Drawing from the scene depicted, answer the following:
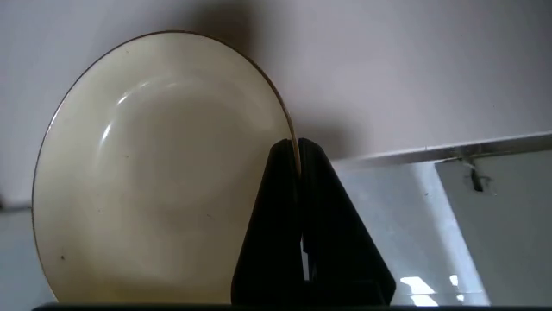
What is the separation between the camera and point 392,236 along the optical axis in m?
0.491

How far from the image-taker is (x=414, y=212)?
0.485m

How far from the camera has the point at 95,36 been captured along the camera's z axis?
213 mm

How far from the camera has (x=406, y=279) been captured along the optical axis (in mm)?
487

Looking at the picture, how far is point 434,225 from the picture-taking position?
18.73 inches

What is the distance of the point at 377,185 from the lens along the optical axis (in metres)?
0.505

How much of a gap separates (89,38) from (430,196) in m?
0.514

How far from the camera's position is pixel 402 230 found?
1.599 ft

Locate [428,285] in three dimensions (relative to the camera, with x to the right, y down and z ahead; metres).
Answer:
(0.263, 0.222, 0.478)

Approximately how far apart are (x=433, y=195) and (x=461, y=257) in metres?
0.110

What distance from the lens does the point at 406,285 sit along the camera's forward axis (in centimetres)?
48.7

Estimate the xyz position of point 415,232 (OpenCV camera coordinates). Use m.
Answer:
(0.242, 0.133, 0.482)

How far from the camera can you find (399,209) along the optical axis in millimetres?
491

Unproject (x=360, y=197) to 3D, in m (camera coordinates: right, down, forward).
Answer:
(0.155, 0.076, 0.511)
